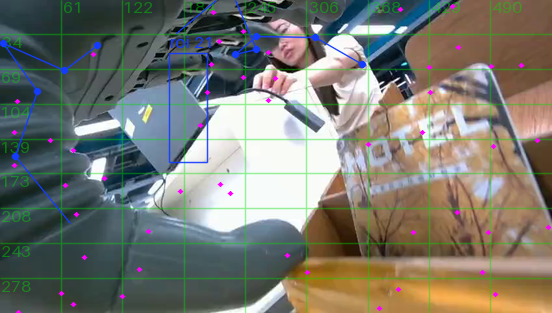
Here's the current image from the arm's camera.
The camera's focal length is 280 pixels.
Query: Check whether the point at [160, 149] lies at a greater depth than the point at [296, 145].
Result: Yes
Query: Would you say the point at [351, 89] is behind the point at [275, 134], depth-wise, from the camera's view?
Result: Yes
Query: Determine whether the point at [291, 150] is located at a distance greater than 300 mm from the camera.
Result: Yes
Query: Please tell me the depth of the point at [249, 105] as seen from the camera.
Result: 434 mm
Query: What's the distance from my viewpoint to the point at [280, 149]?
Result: 441 mm
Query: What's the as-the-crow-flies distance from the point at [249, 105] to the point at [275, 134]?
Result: 60 mm
